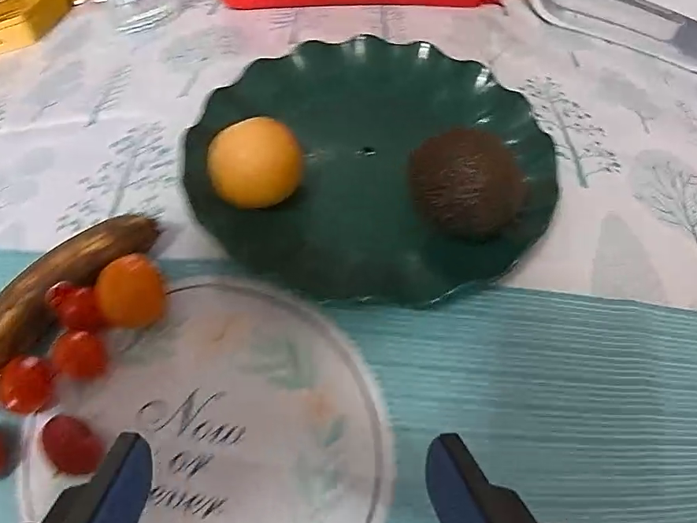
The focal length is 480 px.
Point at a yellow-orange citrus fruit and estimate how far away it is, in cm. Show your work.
Location: (255, 161)
Opposite edges: (205, 163), (303, 163)
Span in the image = 303 - 205 = 98 px
Real span ≈ 5.6 cm
Distance from the camera = focal length · real span / span in the image = 480 · 5.6 / 98 = 27.4 cm
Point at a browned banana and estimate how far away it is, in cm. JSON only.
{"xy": [40, 280], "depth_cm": 25.2}
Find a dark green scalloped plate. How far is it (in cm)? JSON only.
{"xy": [350, 86], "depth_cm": 33.2}
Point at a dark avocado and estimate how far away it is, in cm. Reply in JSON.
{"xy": [468, 195], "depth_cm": 22.4}
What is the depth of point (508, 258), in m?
0.232
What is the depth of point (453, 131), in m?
0.238
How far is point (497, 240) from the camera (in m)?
0.244
